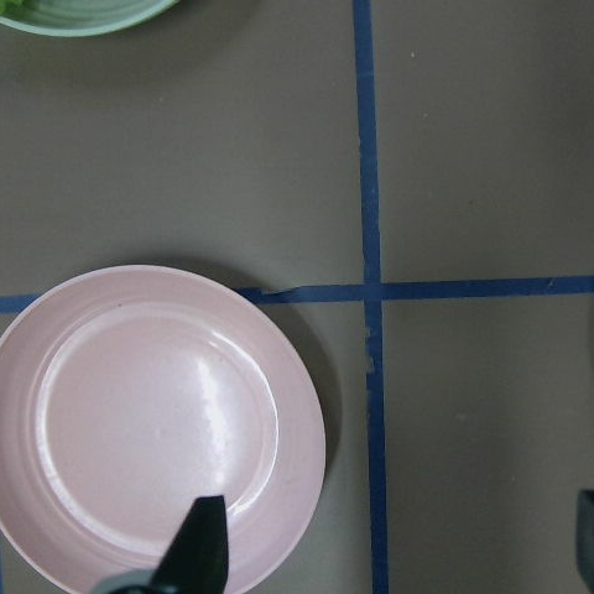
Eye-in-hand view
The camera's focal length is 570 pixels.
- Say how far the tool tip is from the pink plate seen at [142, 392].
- around 22.7 centimeters
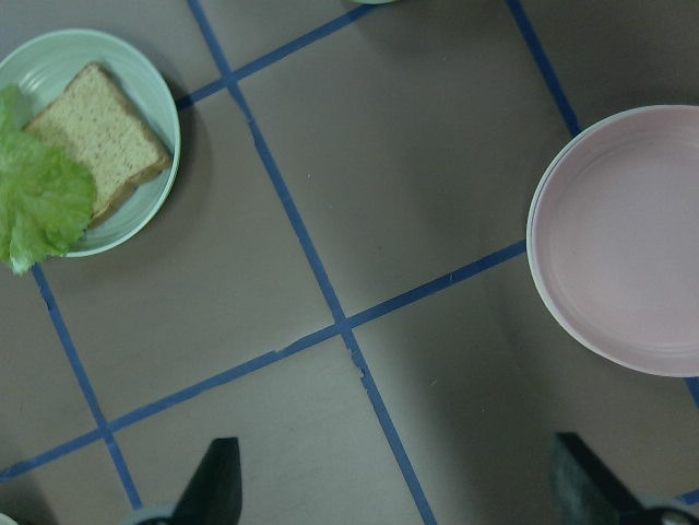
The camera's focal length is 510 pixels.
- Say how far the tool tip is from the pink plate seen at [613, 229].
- around 32.4 centimeters
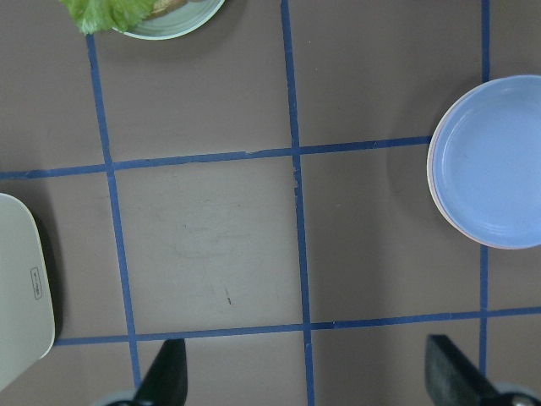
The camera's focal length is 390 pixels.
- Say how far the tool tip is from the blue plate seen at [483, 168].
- around 43.6 centimeters
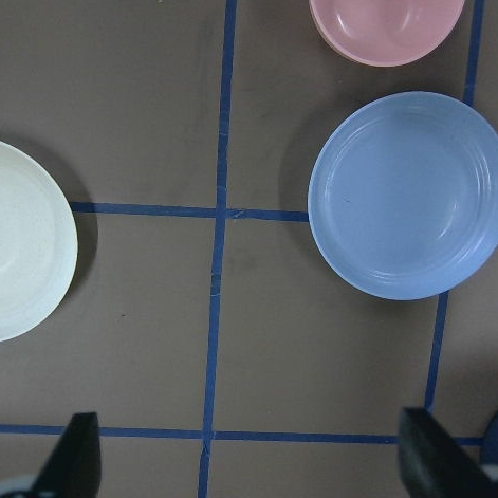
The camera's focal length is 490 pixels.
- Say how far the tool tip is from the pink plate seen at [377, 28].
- around 42.3 centimeters
